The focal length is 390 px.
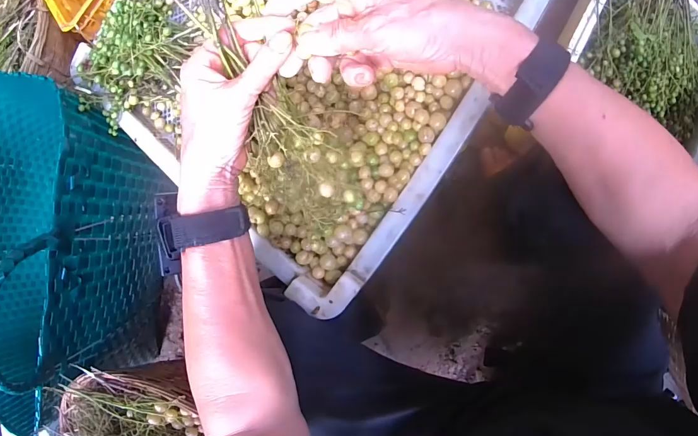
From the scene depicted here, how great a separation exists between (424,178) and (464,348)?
1.532 feet

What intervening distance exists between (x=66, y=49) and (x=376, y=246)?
33.68 inches

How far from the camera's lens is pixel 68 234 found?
43.0cm

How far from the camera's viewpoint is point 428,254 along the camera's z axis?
0.72m

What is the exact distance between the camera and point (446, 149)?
369mm

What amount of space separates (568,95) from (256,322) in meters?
0.26

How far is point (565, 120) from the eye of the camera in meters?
0.21

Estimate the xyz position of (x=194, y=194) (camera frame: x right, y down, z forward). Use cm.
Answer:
(-10.9, -1.5, 25.9)

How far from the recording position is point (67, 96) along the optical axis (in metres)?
0.42

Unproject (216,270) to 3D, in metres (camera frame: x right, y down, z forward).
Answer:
(-0.094, 0.039, 0.266)

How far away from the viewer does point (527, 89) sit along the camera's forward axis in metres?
0.21

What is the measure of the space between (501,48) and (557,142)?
72 mm

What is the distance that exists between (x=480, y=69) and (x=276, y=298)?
0.956 ft

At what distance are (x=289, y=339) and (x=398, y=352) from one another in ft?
1.38

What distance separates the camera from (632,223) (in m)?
0.21

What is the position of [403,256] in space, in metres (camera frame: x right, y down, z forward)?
(0.102, 0.074, 0.731)

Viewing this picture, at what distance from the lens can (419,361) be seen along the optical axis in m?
0.73

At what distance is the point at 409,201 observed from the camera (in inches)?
15.03
